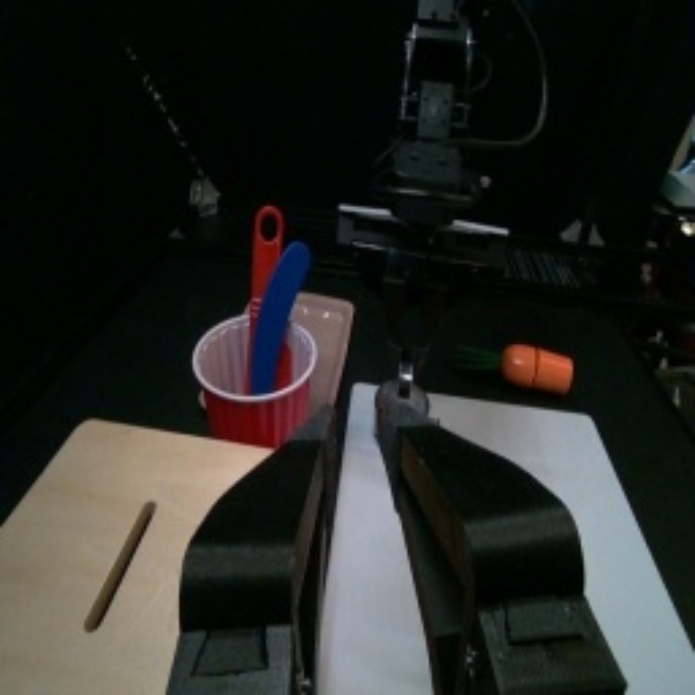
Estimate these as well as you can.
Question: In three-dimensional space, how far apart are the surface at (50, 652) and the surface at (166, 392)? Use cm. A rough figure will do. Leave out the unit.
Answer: 31

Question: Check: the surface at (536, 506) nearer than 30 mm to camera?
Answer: No.

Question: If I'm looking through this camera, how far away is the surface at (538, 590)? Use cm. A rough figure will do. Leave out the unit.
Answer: 7

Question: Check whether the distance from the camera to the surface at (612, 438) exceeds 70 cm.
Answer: No.

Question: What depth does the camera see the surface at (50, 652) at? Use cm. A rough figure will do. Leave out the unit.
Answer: 18

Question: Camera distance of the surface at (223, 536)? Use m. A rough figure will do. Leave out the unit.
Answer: 0.08

